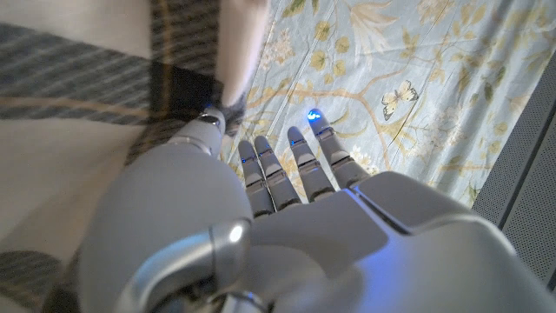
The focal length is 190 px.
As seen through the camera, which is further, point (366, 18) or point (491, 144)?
point (491, 144)

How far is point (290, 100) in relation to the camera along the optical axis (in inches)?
14.40

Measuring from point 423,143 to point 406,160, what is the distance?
5.0 cm

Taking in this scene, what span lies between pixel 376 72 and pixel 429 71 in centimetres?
11.9

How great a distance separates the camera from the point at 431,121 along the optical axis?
41.5 centimetres

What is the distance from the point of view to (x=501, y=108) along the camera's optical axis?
43.0 cm

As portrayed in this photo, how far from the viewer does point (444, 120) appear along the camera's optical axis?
0.417 metres

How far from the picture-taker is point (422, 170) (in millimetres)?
427

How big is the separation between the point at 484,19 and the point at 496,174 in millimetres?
315

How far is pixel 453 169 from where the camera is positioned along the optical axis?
436 mm

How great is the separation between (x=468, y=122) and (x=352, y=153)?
0.902 feet

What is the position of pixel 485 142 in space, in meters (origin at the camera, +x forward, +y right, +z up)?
(0.437, 0.478, 0.041)

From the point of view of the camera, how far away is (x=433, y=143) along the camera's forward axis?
16.60 inches

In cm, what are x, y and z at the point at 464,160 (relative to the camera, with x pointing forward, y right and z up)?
(43.7, 43.0, 0.3)

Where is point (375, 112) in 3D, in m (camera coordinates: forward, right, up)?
(0.393, 0.207, 0.092)

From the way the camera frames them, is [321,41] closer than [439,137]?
Yes

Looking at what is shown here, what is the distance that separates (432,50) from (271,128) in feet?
1.174

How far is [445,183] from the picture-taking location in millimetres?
439

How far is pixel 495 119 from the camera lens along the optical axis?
17.02 inches

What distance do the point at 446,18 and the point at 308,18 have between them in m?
0.285
